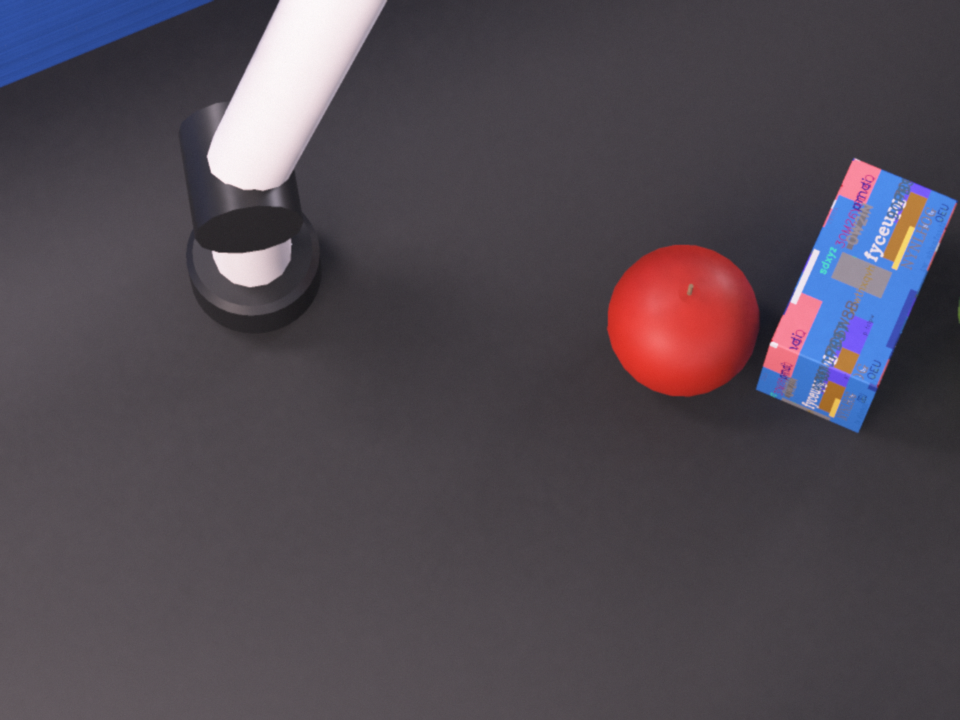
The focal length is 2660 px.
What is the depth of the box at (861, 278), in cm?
147.9
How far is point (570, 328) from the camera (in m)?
1.52
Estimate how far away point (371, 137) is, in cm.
156.2
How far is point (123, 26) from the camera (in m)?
1.57
